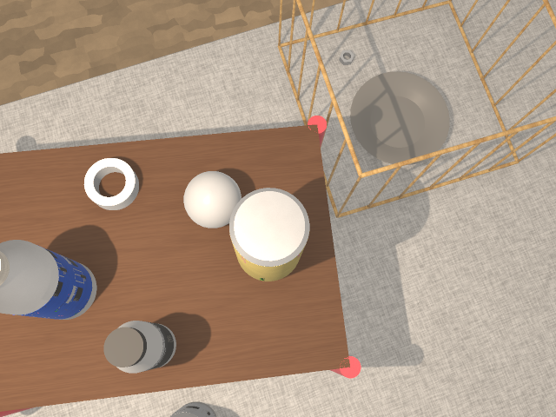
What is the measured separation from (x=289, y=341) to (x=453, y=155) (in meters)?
0.416

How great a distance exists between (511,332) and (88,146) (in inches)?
23.39

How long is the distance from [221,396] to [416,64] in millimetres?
559

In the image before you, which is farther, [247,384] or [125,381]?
[247,384]

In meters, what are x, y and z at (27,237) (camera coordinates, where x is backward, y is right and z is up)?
(-0.564, -0.253, -0.029)

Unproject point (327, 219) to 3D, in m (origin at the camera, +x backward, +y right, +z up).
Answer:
(-0.576, 0.053, -0.011)

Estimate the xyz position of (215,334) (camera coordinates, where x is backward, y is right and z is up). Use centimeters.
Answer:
(-54.6, -6.2, -12.5)

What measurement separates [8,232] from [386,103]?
0.535 metres

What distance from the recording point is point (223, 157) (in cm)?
58.9

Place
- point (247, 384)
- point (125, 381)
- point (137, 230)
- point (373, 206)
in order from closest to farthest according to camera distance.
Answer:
point (125, 381) → point (137, 230) → point (247, 384) → point (373, 206)

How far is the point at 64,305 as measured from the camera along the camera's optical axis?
0.486 metres

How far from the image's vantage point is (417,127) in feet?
2.664

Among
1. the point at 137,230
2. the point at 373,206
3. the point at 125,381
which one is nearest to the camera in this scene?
the point at 125,381

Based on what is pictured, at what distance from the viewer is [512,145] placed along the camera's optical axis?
32.02 inches

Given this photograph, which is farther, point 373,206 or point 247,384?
point 373,206

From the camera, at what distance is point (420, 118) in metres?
0.815

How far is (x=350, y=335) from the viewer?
2.438 ft

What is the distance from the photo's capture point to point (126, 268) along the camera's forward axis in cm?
55.9

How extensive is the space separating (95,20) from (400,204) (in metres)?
1.406

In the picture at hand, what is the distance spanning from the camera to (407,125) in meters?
0.812

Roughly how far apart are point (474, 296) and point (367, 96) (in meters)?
0.325

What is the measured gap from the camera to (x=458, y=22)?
0.853 metres
